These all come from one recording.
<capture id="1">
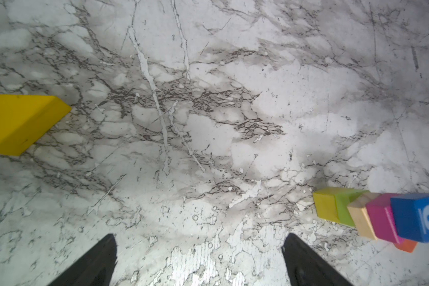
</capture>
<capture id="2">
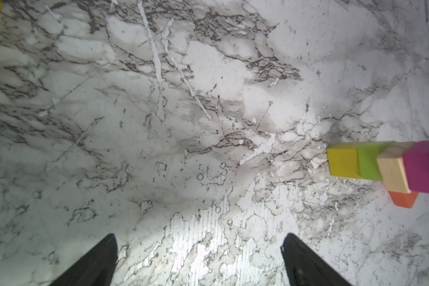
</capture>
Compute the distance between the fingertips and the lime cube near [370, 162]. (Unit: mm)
~172mm.
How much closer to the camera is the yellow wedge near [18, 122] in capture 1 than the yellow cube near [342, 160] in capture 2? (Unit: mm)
47mm.
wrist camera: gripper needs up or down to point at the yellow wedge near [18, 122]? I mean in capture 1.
Up.
